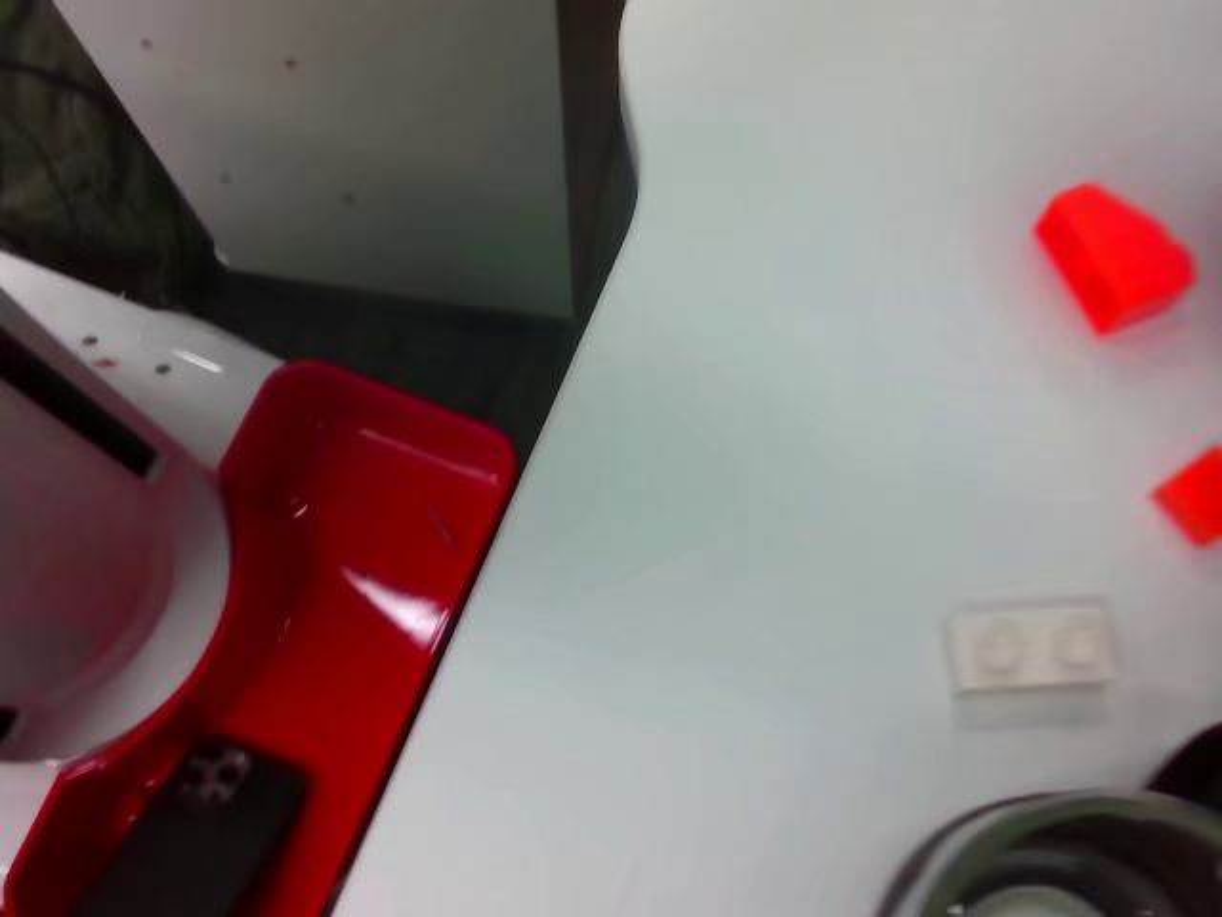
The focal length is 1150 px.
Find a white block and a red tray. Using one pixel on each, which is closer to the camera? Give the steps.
White block: at (1051, 640), depth: about 25.6 cm
Red tray: at (367, 495), depth: about 79.9 cm
Depths: 25.6 < 79.9
Answer: white block
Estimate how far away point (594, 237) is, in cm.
99.4
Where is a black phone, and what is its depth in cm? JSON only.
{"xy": [197, 849], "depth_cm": 68.6}
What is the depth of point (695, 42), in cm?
30.9
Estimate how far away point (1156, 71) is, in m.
0.302
